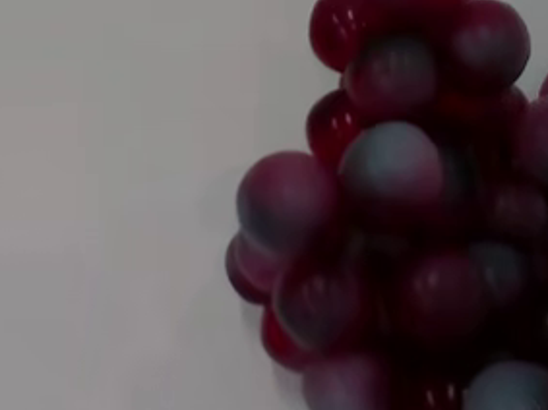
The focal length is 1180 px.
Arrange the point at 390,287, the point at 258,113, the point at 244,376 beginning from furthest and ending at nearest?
the point at 258,113 > the point at 244,376 > the point at 390,287

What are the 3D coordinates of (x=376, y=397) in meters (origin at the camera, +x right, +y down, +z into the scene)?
(0.017, 0.031, 0.194)

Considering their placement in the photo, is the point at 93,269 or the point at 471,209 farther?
the point at 93,269

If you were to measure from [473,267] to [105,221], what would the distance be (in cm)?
9.8

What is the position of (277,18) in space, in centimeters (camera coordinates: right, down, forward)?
(0.1, -4.5, 28.4)

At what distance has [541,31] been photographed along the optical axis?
0.263m

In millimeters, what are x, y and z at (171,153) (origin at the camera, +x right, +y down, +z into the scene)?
(-23, -12, 268)

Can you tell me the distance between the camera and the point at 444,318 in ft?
0.617

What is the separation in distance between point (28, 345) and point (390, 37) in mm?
101

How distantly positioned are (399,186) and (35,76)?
0.133m

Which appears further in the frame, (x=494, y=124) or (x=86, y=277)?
(x=86, y=277)

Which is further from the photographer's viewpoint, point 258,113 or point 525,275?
point 258,113

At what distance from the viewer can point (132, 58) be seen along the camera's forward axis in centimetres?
28.8

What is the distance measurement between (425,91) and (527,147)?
2.1cm

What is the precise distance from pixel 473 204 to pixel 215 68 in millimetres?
97

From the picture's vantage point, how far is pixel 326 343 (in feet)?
0.634

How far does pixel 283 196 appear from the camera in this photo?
19.3 centimetres

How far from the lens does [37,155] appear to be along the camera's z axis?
0.907 feet

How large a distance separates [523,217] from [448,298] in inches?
1.00

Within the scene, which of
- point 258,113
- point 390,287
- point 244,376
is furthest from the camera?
point 258,113

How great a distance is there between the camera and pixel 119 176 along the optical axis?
10.53 inches

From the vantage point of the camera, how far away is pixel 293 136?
0.860ft

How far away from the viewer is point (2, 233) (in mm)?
266
